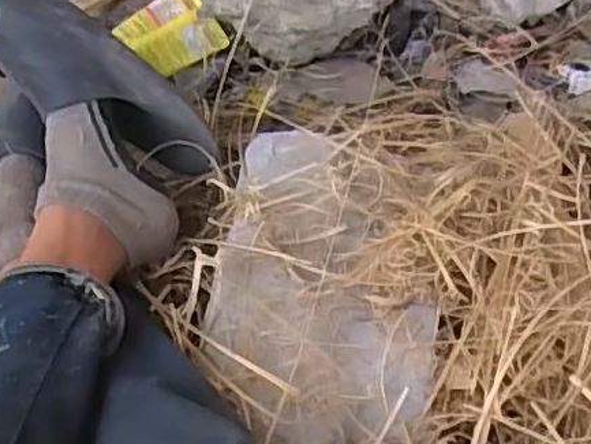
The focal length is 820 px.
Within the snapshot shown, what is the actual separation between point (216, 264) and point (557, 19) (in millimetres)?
621

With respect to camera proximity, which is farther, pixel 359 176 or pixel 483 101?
pixel 483 101

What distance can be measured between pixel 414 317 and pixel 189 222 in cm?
26.1

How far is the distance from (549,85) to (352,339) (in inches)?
18.90

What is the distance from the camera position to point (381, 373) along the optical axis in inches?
25.42

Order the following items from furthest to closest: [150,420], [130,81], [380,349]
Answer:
[130,81]
[380,349]
[150,420]

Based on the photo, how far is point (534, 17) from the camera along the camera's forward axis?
1.055 meters

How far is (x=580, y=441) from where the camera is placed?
632 millimetres

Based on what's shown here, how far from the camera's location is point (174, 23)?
100.3 cm

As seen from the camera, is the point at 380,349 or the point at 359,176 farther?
the point at 359,176

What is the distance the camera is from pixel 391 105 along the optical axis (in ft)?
3.073

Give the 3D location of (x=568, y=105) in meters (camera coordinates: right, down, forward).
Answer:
(0.326, -0.139, 0.969)

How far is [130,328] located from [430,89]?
51.3 cm

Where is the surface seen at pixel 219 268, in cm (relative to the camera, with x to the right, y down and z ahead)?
(-6.6, 4.0, 70.6)

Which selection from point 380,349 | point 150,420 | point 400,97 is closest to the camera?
point 150,420

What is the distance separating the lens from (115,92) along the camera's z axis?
0.727 metres

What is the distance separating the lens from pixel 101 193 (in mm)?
701

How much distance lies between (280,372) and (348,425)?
0.241 feet

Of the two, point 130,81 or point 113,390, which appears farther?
point 130,81

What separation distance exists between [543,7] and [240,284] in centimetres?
61.6

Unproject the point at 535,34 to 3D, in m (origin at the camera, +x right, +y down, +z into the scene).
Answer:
(0.306, -0.238, 1.033)

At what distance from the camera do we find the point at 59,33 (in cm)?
70.3

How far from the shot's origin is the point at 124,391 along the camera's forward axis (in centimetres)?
57.3
